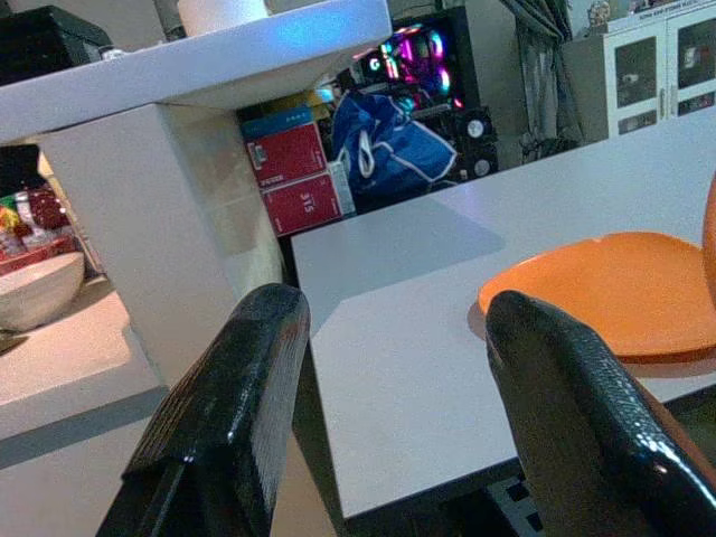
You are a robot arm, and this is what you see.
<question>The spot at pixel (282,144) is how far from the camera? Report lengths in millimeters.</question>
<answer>That's 936 millimeters.</answer>
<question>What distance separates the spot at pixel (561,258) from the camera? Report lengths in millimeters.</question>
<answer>Depth: 492 millimeters.</answer>
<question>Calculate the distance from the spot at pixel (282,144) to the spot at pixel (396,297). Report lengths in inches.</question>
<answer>Looks like 20.5 inches.</answer>
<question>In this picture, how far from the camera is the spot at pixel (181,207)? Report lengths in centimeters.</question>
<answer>Maybe 35.8 centimeters.</answer>
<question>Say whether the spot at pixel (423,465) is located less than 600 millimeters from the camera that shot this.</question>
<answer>Yes</answer>
